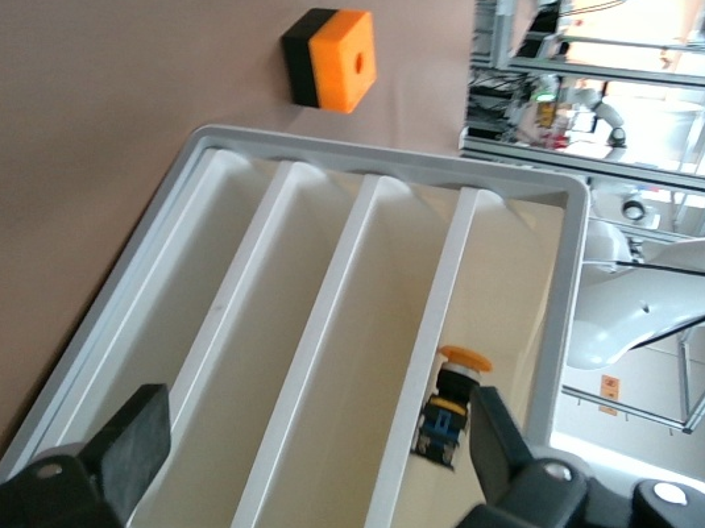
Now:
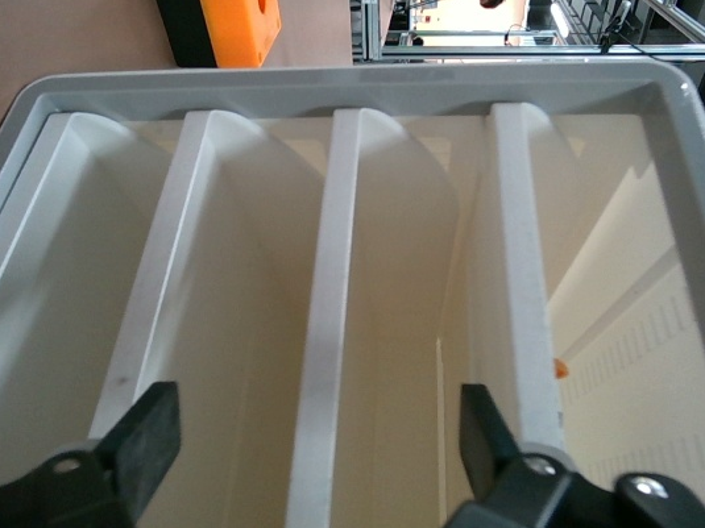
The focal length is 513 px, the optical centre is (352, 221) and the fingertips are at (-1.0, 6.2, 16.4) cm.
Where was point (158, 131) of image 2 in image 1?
[266, 165]
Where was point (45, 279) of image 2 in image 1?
[191, 246]
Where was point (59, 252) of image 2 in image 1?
[201, 230]
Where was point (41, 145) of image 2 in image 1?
[199, 167]
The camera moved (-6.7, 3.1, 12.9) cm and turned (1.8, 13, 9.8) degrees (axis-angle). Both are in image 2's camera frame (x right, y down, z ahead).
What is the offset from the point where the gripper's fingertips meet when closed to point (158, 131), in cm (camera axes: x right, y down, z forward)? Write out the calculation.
In image 1: (266, 165)
Lens distortion: small
With the camera's turn undone = (266, 165) rotated by (-1.8, -13, -9.8) degrees = (133, 205)
Disparity in y = 205 - 131 = 74 px
Pixels from centre = 205 - 221 = -16 px
Depth = (focal length * move down - pixels from centre * move ahead) / disparity = (513 * 3.1 - (-16) * 12.9) / 74 = (1590.3 - (-206.4)) / 74 = 1796.7 / 74 = 24.3 cm
Right of the camera = (x - centre x) * depth / focal length = (158 - 352) * 24.3 / 513 = -9.2 cm
Down from the camera = (y - centre y) * depth / focal length = (131 - 221) * 24.3 / 513 = -4.3 cm
Offset = (right, down, depth) - fingertips = (-9.2, -4.3, 24.3) - (-1.0, 6.2, 16.4) = (-8.2, -10.5, 7.9) cm
Is that point where the fingertips would close? no
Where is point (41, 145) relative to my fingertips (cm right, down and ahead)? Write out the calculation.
In image 1: (199, 167)
Lens distortion: small
With the camera's turn undone = (199, 167) rotated by (-1.8, -13, -9.8) degrees = (55, 219)
Disparity in y = 219 - 145 = 74 px
Pixels from centre = 219 - 221 = -2 px
Depth = (focal length * move down - pixels from centre * move ahead) / disparity = (513 * 3.1 - (-2) * 12.9) / 74 = (1590.3 - (-25.8)) / 74 = 1616.1 / 74 = 21.8 cm
Right of the camera = (x - centre x) * depth / focal length = (41 - 352) * 21.8 / 513 = -13.2 cm
Down from the camera = (y - centre y) * depth / focal length = (145 - 221) * 21.8 / 513 = -3.2 cm
Offset = (right, down, depth) - fingertips = (-13.2, -3.2, 21.8) - (-1.0, 6.2, 16.4) = (-12.2, -9.4, 5.4) cm
Is that point where the fingertips would close? no
